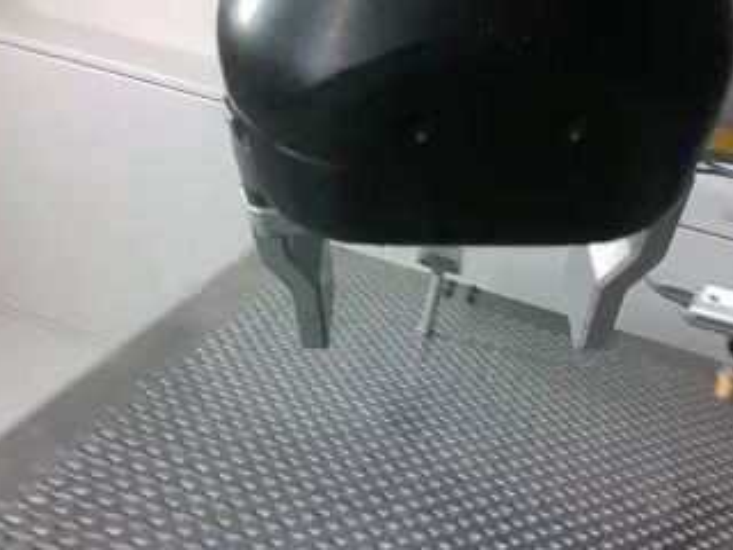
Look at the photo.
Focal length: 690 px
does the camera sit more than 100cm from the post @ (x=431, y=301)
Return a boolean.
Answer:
False
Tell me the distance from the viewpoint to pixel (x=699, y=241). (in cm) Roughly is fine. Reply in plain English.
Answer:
The photo places pixel (x=699, y=241) at a depth of 123cm.
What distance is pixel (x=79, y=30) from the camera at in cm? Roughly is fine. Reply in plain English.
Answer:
The depth at pixel (x=79, y=30) is 168cm.
